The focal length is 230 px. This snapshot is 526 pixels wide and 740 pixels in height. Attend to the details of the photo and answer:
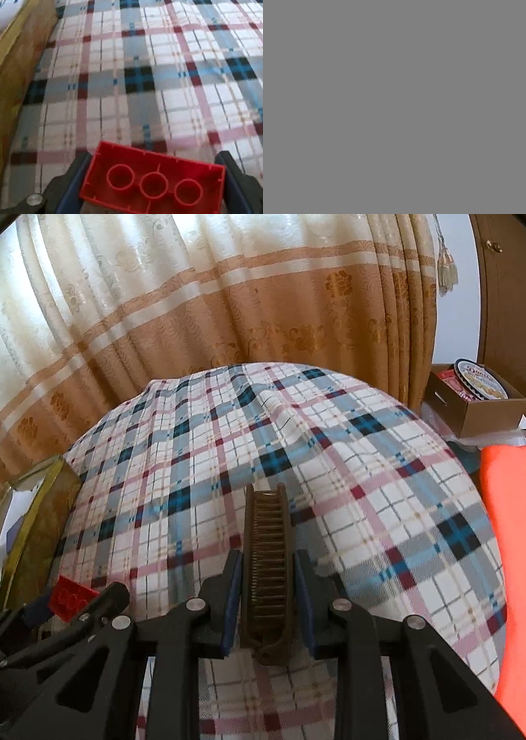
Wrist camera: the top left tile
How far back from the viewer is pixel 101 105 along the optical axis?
15.1 centimetres

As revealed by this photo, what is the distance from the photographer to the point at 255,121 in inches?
5.30

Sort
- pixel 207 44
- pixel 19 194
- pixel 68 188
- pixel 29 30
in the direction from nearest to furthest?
pixel 68 188 < pixel 19 194 < pixel 29 30 < pixel 207 44

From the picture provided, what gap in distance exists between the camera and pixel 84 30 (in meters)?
0.20

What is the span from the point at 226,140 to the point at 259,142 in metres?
0.02

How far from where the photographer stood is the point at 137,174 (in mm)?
102

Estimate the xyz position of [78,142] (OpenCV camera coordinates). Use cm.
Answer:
(-3.4, 2.3, 13.8)

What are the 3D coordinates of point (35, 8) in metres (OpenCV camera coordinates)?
(-0.080, -0.079, 0.159)

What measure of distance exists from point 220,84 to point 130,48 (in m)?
0.08

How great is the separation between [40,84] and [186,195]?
5.27 inches

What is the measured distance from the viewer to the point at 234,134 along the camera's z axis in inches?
5.17

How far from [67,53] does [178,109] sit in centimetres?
10.6

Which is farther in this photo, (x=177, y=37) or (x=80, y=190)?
(x=177, y=37)

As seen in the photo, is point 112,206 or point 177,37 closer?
point 112,206

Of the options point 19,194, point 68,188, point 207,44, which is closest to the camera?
point 68,188

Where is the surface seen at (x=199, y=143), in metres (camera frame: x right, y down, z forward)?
(0.041, 0.023, 0.131)

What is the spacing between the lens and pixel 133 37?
0.19 metres

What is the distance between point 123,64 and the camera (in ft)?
0.56

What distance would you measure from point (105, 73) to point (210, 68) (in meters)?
0.08

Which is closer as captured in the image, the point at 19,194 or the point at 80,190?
the point at 80,190

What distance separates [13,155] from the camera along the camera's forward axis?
135 millimetres

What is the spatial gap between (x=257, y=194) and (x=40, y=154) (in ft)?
0.41

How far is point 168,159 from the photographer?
0.10m
